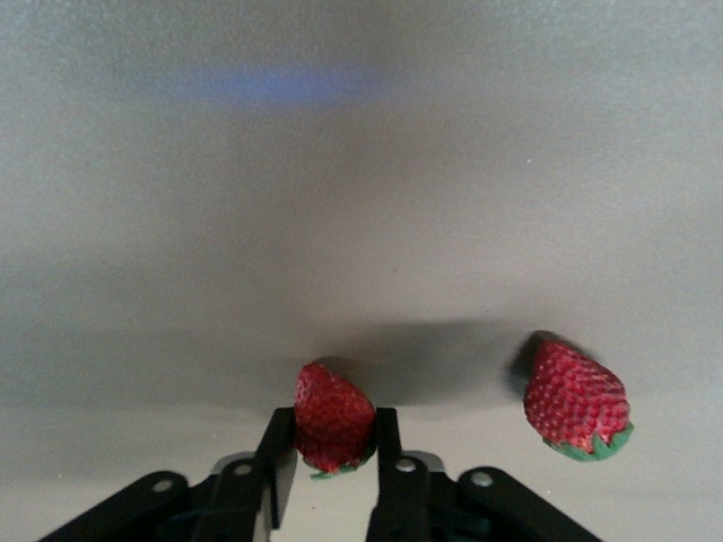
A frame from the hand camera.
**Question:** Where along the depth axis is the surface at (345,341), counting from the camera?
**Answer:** 14.9cm

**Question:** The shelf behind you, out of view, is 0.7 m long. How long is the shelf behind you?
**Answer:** 0.7 m

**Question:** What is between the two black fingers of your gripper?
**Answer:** A red strawberry

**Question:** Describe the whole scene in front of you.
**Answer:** My black gripper reaches in from the bottom of the view over a plain, pale grey-white surface. There are two red strawberries with green leaves, one between my fingers and the other off to the right. Soft shadows fall across the surface, and there is a faint bluish patch of light near the top.

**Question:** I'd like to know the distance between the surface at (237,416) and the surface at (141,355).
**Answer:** 4.4cm

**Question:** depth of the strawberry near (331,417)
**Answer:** 14.2cm

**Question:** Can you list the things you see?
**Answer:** Two strawberries, black gripper fingers, pale surface

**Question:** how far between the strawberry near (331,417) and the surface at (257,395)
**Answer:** 3.8cm

